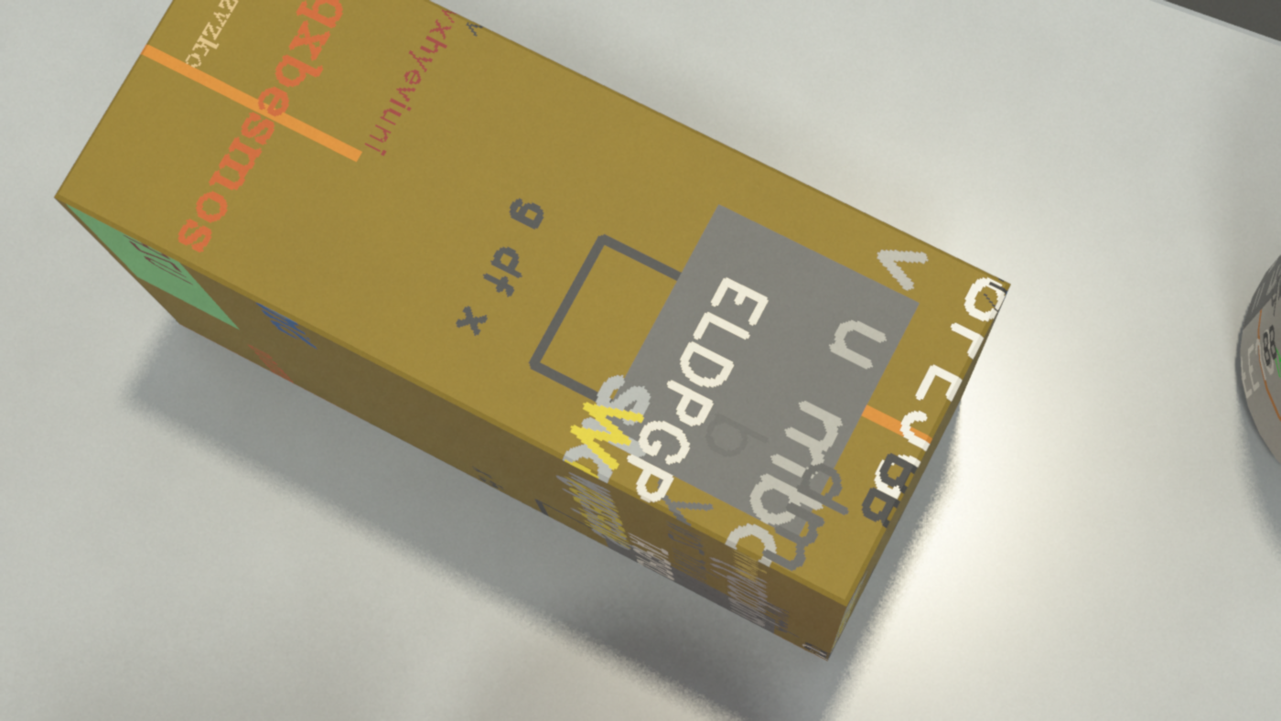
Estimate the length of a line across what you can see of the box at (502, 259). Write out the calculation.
True size ≈ 15.8 cm
Edge pixels: (130, 70), (923, 474)
Size in the image = sqrt((923 - 130)^2 + (474 - 70)^2) = 890 px
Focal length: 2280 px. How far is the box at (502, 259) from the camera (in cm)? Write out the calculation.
Distance = focal length * true size / size in the image = 2280 * 15.8 / 890 = 40.5 cm
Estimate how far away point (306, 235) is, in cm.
40.0
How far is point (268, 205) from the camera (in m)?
0.402
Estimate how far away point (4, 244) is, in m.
0.502
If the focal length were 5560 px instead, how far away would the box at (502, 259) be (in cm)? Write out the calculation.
Distance = focal length * true size / size in the image = 5560 * 15.8 / 890 = 98.7 cm
